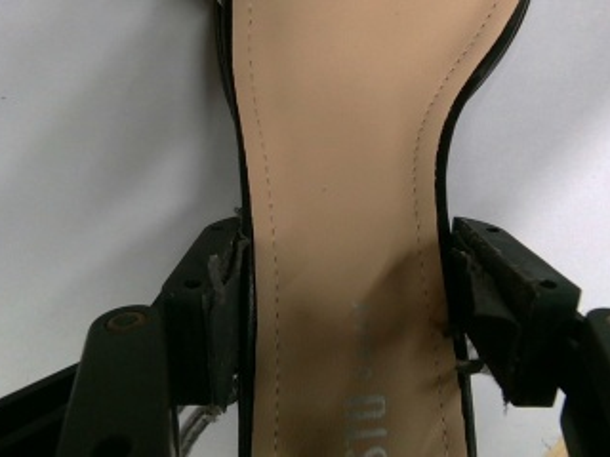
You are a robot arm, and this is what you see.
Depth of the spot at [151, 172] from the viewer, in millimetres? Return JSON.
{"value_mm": 121}
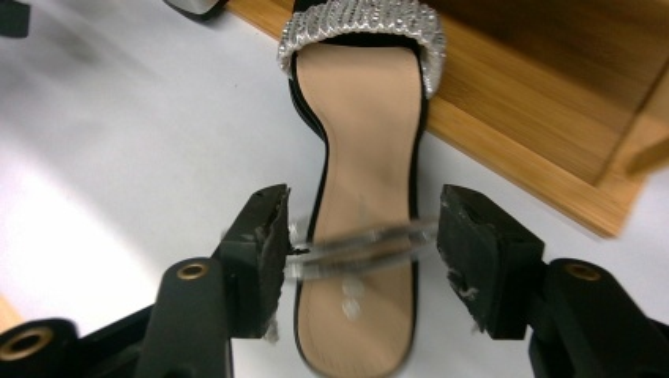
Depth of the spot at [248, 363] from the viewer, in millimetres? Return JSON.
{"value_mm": 191}
